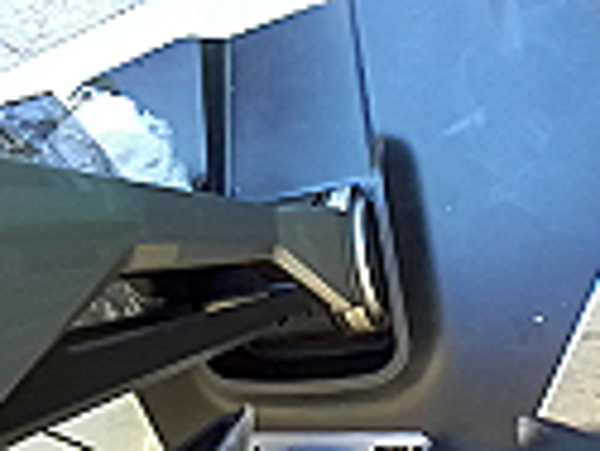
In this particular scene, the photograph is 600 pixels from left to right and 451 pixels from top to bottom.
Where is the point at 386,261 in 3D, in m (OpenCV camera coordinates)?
(0.073, 0.030, 0.361)

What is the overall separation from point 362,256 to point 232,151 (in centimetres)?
24.6

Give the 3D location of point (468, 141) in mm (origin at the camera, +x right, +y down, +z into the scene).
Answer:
(149, -75, 377)

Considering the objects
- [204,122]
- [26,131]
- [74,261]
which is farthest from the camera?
[204,122]

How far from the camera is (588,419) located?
594 millimetres

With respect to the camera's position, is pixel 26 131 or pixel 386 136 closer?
pixel 26 131

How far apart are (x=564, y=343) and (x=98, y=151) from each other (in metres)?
0.38

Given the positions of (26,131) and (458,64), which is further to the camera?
(458,64)

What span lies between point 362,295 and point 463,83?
0.21 metres

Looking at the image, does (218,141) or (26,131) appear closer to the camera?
(26,131)

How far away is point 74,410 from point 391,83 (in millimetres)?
367

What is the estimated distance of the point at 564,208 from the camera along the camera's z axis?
1.115 ft

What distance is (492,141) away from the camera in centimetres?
37.0

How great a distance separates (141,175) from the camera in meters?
0.35

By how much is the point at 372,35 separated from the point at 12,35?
0.90m

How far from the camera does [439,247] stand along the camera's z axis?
0.37 meters

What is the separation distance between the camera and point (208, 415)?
447 millimetres

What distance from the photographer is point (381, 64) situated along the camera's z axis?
41.7cm

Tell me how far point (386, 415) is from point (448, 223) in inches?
6.87

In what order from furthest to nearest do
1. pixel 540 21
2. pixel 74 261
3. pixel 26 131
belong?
pixel 540 21 > pixel 26 131 > pixel 74 261

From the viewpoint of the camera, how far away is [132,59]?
1.828 ft

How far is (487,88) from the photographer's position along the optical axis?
37.7cm

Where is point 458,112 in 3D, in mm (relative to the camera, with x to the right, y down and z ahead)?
(143, -102, 384)
